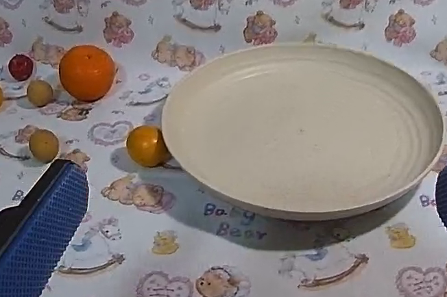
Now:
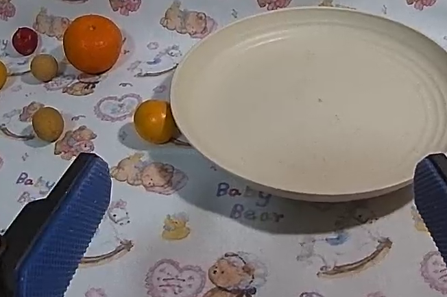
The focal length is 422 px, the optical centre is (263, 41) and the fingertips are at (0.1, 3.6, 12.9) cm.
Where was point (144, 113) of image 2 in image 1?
[135, 138]
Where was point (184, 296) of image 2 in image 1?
out of view
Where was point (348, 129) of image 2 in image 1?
[328, 156]
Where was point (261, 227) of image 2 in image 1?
[245, 243]
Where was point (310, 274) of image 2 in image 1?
[292, 287]
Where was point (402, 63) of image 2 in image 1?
[379, 95]
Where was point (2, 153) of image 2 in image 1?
out of view
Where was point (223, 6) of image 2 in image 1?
[211, 41]
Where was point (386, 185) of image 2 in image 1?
[364, 205]
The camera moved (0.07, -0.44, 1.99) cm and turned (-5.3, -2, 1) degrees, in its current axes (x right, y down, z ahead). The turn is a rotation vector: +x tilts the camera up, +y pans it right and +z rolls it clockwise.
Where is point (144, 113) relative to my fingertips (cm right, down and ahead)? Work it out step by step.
Match in image 1: (135, 138)
Lens distortion: too large to triangulate
Depth ≈ 25.0 cm
Right of the camera ≈ -7.4 cm
Down from the camera ≈ 4.4 cm
Offset = (right, down, depth) - fingertips = (-7.4, 4.4, 25.0) - (0.1, 3.6, 12.9) = (-7.5, 0.8, 12.1) cm
Between the fingers? no
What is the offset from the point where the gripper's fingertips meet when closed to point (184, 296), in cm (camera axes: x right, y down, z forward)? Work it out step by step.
Match in image 1: out of view, so can't triangulate
Depth ≈ 16.7 cm
Right of the camera ≈ -3.6 cm
Down from the camera ≈ 11.8 cm
Offset = (right, down, depth) - fingertips = (-3.6, 11.8, 16.7) - (0.1, 3.6, 12.9) = (-3.7, 8.2, 3.8) cm
Between the fingers? no
